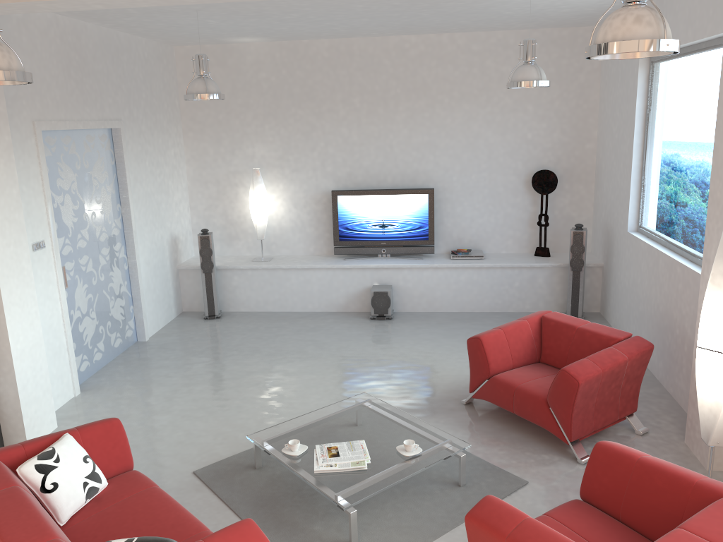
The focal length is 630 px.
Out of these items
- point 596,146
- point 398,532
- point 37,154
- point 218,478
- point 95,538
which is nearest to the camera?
point 95,538

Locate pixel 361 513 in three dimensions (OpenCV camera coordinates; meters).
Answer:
(0.00, 1.56, 4.03)

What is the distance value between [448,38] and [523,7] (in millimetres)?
1840

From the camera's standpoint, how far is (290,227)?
28.7 feet

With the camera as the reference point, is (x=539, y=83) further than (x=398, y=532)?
Yes

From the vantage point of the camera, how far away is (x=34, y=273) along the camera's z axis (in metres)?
5.37

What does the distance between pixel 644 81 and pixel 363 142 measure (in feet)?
11.4

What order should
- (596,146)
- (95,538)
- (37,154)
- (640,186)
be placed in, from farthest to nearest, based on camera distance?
(596,146) > (640,186) > (37,154) > (95,538)

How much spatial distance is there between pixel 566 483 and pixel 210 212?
20.3 feet

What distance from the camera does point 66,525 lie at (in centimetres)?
343

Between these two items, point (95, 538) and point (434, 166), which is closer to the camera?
point (95, 538)

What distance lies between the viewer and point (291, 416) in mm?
5417

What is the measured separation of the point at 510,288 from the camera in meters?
8.00

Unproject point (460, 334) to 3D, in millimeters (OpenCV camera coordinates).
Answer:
(1155, 744, 7290)

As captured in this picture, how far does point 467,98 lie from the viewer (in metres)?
8.08

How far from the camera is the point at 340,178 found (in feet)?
27.9

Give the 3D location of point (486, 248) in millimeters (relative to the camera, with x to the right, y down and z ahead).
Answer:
(1695, -312, 8515)

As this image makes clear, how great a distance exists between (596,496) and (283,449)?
6.55 feet

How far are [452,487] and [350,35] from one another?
5736mm

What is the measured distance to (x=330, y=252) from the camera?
28.8 ft

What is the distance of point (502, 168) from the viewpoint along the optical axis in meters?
8.24

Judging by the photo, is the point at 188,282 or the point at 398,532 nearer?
the point at 398,532

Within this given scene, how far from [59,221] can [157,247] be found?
1.91 m
